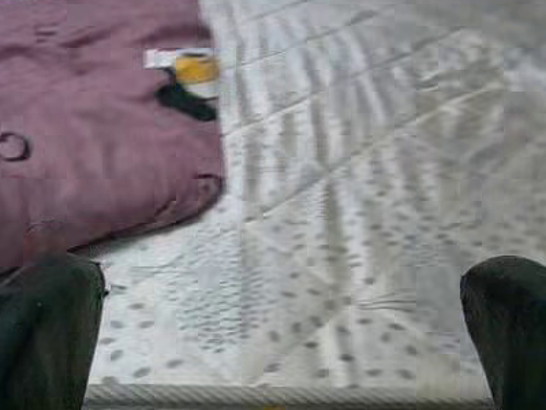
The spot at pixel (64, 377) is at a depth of 0.080 meters.
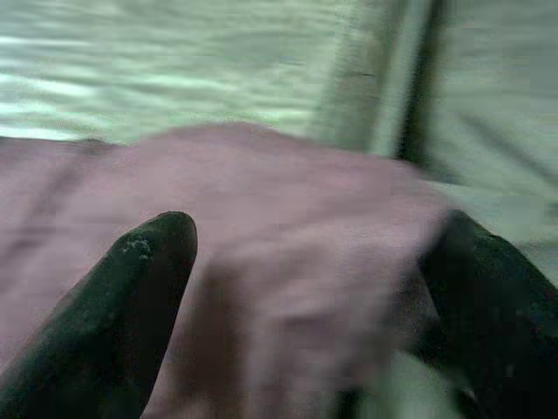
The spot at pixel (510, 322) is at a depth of 0.065 meters.
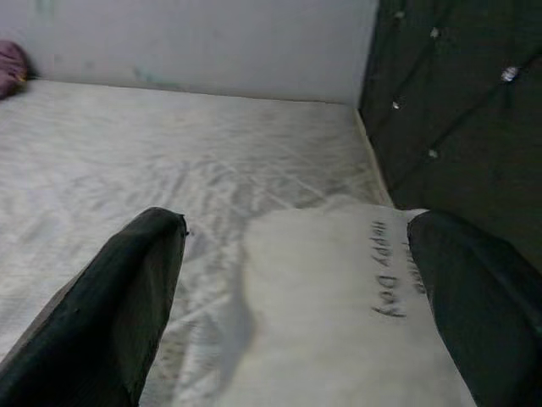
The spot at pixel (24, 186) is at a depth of 0.787 meters.
